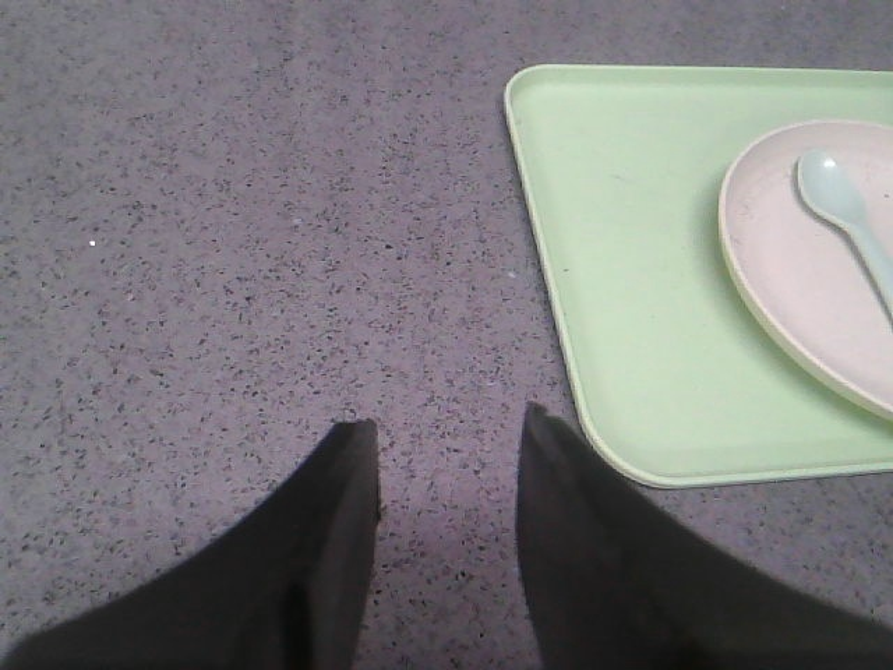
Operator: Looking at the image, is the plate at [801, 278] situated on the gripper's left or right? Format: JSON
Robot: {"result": "right"}
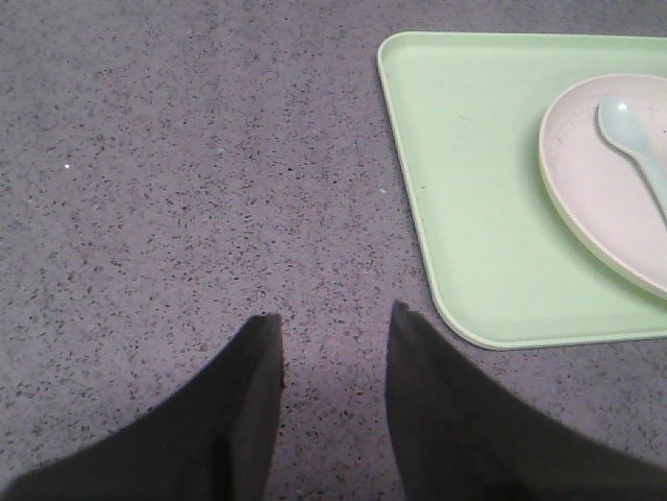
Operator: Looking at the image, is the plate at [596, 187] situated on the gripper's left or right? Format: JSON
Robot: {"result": "right"}
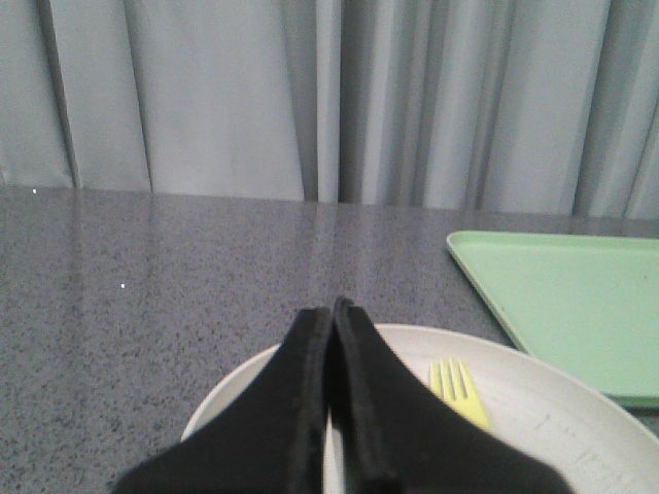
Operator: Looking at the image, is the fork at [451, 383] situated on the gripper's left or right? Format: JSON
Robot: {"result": "right"}
